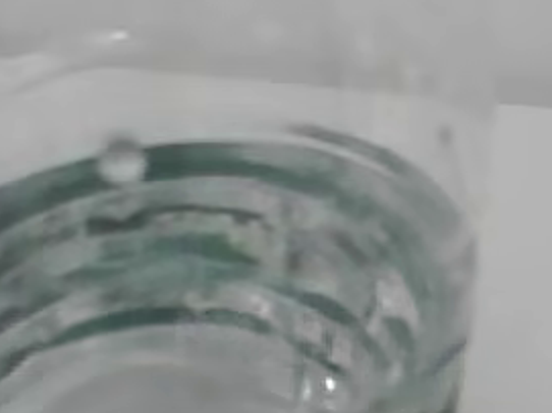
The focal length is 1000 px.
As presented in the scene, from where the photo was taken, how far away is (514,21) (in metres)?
0.328

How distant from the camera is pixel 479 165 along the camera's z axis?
0.282 meters

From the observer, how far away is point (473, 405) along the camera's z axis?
19.2cm

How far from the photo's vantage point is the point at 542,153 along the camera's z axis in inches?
11.17

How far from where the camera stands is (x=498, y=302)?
22.2 centimetres

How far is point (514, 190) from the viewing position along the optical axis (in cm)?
26.7
